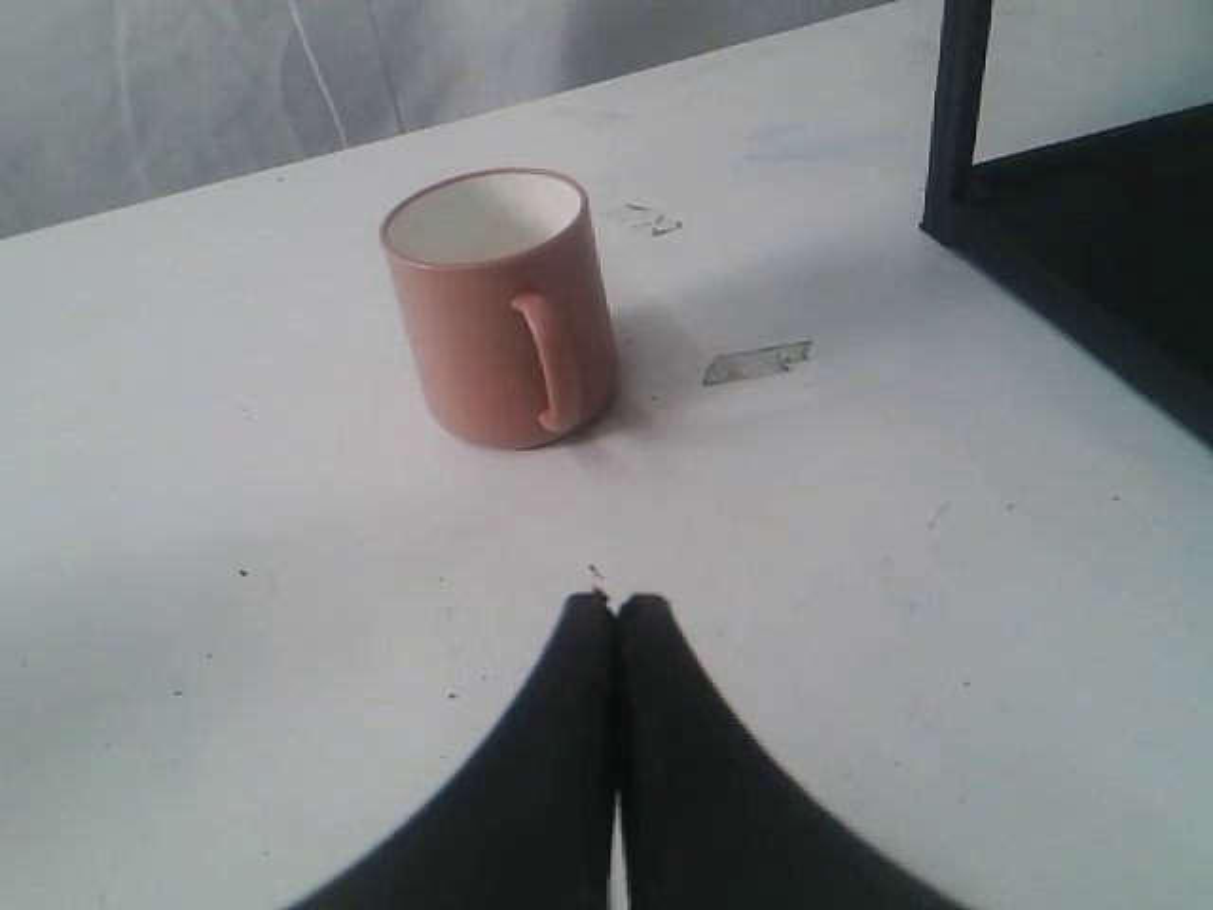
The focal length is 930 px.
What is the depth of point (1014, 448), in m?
0.348
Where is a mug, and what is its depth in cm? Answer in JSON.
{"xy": [501, 309], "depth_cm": 33.5}
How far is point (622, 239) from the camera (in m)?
0.520
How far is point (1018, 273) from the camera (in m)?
0.418
